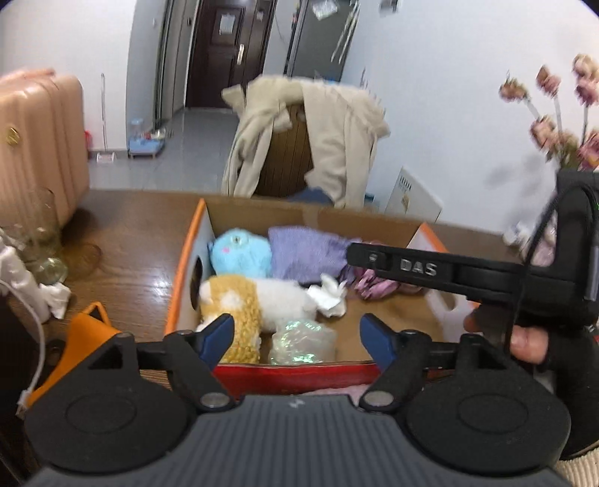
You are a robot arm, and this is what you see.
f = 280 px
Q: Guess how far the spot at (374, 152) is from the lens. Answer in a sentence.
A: Relative to the camera, the spot at (374, 152) sits at a depth of 37.7in.
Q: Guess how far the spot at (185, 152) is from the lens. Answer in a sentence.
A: Relative to the camera, the spot at (185, 152) sits at a depth of 96.7in.
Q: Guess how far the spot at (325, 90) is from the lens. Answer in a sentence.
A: Relative to the camera, the spot at (325, 90) sits at a depth of 34.0in.
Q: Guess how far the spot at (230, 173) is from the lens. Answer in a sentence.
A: Relative to the camera, the spot at (230, 173) sits at a depth of 37.5in.
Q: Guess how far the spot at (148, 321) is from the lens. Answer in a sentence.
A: Relative to the camera, the spot at (148, 321) sits at a depth of 10.3in.
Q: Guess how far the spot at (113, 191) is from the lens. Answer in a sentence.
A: Relative to the camera, the spot at (113, 191) sits at a depth of 17.0in.
